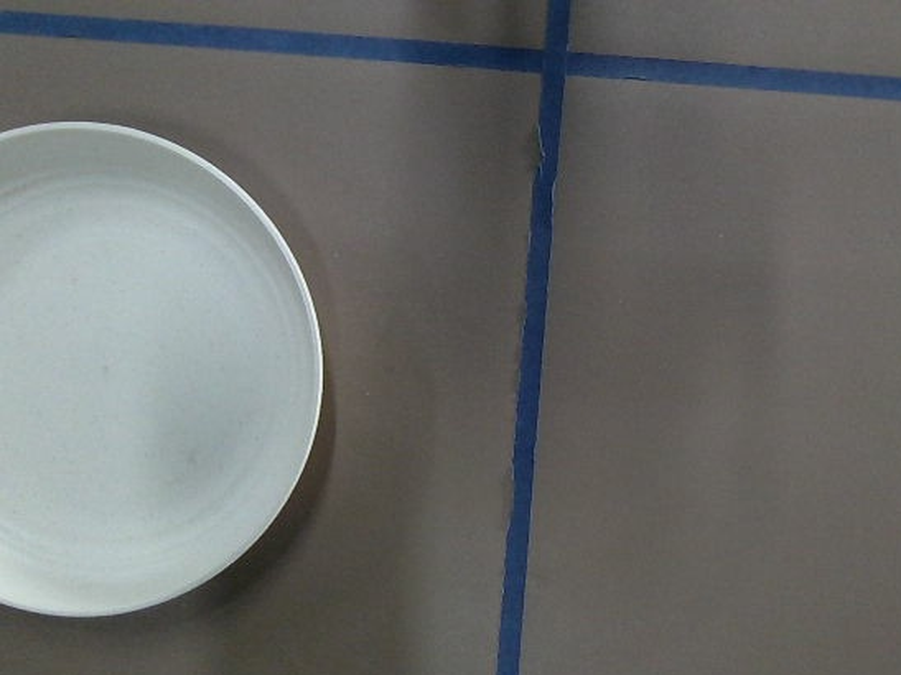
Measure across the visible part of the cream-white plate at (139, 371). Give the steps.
True size ≈ 19.5 cm
Opposite edges: (162, 139), (162, 603)
Size in the image = 603 - 139 = 464 px
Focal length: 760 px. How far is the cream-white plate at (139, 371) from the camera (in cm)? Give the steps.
Distance from the camera = focal length * true size / size in the image = 760 * 19.5 / 464 = 31.9 cm
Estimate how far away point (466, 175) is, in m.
0.33
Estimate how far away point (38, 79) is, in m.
0.34
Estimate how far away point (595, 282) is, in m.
0.34
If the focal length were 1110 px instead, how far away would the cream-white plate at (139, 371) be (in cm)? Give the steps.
Distance from the camera = focal length * true size / size in the image = 1110 * 19.5 / 464 = 46.6 cm
